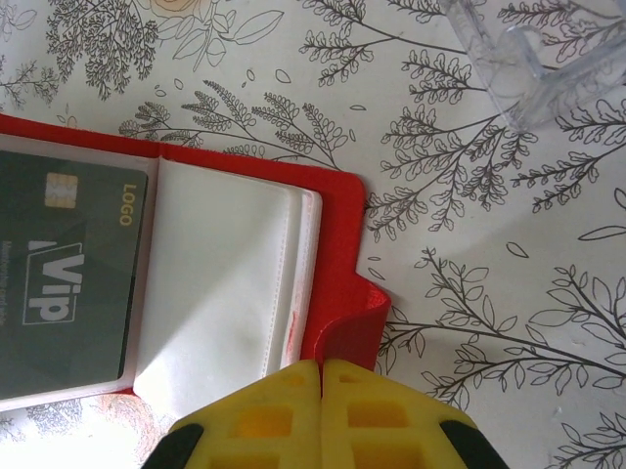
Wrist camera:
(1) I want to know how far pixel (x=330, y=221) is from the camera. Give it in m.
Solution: 0.115 m
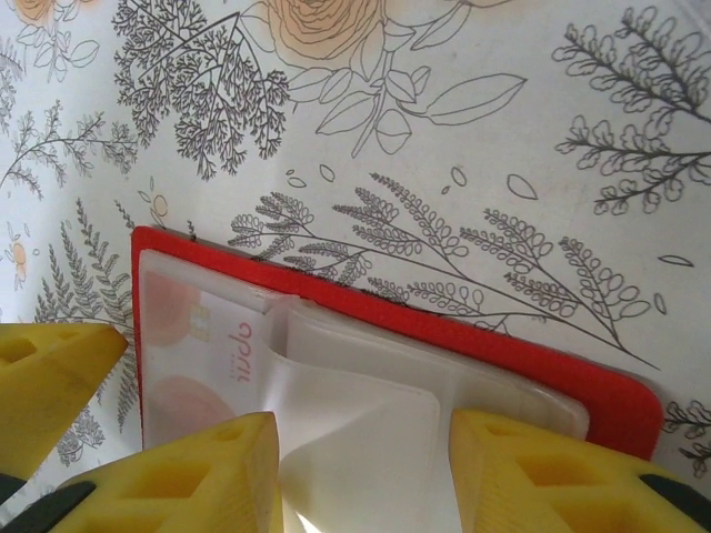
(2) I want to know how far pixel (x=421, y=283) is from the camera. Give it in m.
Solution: 0.101 m
